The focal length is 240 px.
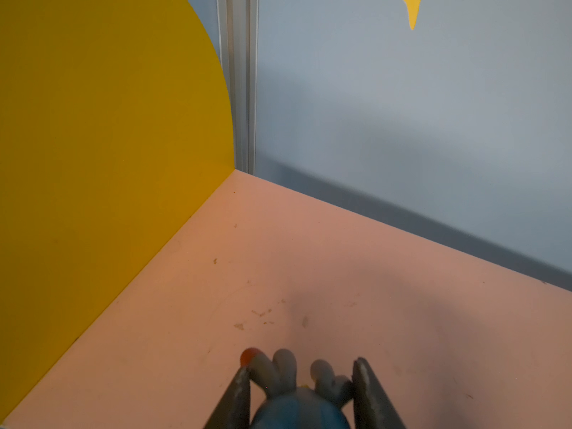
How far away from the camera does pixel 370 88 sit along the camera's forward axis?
0.27m

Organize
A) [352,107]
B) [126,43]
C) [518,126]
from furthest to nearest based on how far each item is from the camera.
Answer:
[352,107] > [518,126] > [126,43]

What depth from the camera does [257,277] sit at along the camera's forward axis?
6.39 inches

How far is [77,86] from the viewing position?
0.312 feet

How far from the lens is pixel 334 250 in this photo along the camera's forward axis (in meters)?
0.19

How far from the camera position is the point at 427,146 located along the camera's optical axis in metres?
0.27

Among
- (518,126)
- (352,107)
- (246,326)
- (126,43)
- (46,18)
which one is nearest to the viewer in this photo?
(46,18)

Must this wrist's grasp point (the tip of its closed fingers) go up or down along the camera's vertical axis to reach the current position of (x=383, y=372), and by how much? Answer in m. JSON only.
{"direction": "down", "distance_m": 0.027}

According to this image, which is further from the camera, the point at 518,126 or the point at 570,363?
the point at 518,126

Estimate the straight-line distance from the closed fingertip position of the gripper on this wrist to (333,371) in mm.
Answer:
46

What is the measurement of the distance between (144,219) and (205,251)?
0.04m

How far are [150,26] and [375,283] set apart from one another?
7.27 inches

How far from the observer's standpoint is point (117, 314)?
13.6 centimetres

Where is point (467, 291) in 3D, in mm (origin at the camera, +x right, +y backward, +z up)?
(140, -174, -56)

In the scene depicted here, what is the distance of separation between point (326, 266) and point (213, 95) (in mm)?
137

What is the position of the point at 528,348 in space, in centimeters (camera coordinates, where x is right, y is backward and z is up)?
(16.6, -14.9, -8.5)

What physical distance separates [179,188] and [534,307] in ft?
0.91

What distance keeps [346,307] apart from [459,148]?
21.9 centimetres

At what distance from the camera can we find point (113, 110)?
0.11 meters

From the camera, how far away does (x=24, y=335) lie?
9.9 cm

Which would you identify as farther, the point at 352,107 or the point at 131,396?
the point at 352,107

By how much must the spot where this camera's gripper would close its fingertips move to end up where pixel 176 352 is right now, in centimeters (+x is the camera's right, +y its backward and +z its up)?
(-6.2, -3.7, -1.0)

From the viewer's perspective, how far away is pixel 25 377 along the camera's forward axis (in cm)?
10.3

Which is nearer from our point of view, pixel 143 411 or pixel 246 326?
pixel 143 411

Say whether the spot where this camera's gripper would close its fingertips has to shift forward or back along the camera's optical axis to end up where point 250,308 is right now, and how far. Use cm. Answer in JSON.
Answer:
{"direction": "forward", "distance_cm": 5.8}

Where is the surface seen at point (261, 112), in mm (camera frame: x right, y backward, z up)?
(-35, -362, 135)

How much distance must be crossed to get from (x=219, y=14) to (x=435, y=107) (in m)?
0.25
